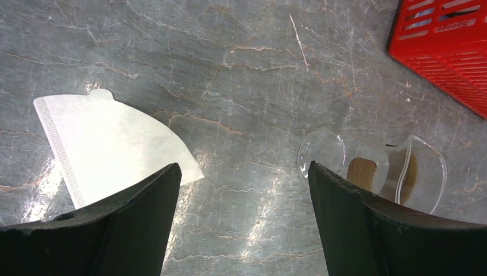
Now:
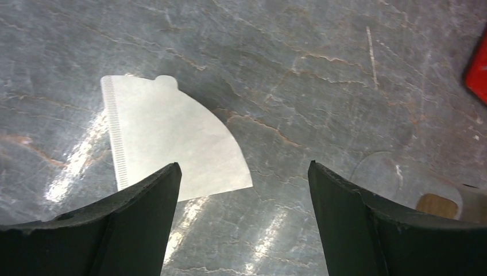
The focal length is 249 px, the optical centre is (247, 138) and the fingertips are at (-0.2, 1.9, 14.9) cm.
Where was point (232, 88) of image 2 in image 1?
[168, 90]
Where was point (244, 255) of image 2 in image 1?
[209, 240]
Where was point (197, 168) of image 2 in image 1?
[148, 169]
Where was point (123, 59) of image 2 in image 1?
[53, 79]
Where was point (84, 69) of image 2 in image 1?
[13, 94]
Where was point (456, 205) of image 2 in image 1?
[375, 164]
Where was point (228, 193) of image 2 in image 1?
[182, 187]
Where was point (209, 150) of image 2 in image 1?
[156, 151]
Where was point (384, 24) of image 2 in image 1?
[305, 9]
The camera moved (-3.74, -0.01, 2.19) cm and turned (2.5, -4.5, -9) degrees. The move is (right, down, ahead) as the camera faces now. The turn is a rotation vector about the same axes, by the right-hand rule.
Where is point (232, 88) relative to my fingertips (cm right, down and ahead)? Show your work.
Same point in image 1: (168, 90)
Lens distortion: small
Without the rotation = (168, 90) rotated by (-2.5, 4.5, 9) degrees = (197, 92)
Shift in x = 197 - 232 = -35 px
Pixels from centre = 197 - 247 = -50 px
Depth = (focal length × move right - pixels from centre × move ahead) / shift = (249 × (-3.74) - (-50) × 2.19) / (-35) = (-931.26 - (-109.5)) / (-35) = -821.76 / (-35) = 23.5 cm
Right of the camera = (x - centre x) × depth / focal length = (232 - 247) × 23.5 / 249 = -1.4 cm
Down from the camera = (y - centre y) × depth / focal length = (88 - 138) × 23.5 / 249 = -4.7 cm
Offset = (right, down, depth) - fingertips = (-1.4, -4.7, 23.5) - (-0.2, 1.9, 14.9) = (-1.2, -6.6, 8.6) cm
Between the fingers? no
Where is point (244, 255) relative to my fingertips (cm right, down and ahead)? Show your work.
Same point in image 1: (209, 240)
Lens distortion: small
Without the rotation = (209, 240) rotated by (-2.5, 4.5, 9) degrees = (212, 246)
Shift in x = 212 - 244 = -32 px
Pixels from centre = 212 - 247 = -35 px
Depth = (focal length × move right - pixels from centre × move ahead) / shift = (249 × (-3.74) - (-35) × 2.19) / (-32) = (-931.26 - (-76.65)) / (-32) = -854.61 / (-32) = 26.7 cm
Right of the camera = (x - centre x) × depth / focal length = (244 - 247) × 26.7 / 249 = -0.3 cm
Down from the camera = (y - centre y) × depth / focal length = (255 - 138) × 26.7 / 249 = 12.5 cm
Offset = (right, down, depth) - fingertips = (-0.3, 12.5, 26.7) - (-0.2, 1.9, 14.9) = (-0.1, 10.6, 11.8) cm
Between the fingers? no
